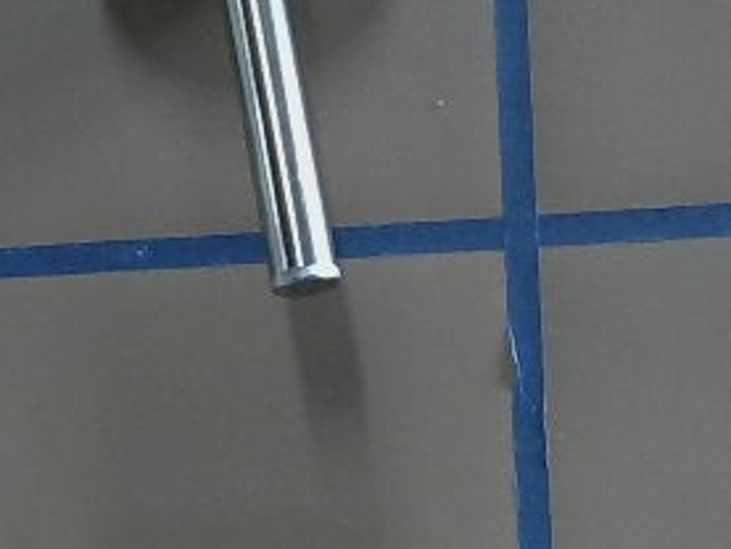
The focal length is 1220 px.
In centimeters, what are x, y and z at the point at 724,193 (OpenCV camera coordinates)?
(10.7, -2.4, 36.7)

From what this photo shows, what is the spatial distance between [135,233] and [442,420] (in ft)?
0.370

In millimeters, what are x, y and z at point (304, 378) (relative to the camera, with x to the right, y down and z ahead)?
(-19, 32, 375)

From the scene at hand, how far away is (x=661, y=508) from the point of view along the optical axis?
36.0 cm

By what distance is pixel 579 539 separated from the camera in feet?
1.188

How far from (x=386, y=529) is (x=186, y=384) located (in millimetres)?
77

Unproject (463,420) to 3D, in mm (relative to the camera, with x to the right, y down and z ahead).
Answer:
(30, 44, 369)

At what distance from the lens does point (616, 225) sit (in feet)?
1.213

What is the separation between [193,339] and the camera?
1.247 ft

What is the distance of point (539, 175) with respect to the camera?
1.226 feet

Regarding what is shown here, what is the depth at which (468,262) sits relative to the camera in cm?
37.3

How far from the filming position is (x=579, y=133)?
37.4cm

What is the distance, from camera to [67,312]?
0.385 metres

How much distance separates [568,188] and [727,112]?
2.03 inches

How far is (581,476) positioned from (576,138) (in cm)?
10.2

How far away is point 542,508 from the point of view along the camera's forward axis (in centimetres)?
36.4

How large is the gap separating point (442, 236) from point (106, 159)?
11.0 centimetres

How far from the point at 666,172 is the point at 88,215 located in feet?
0.589
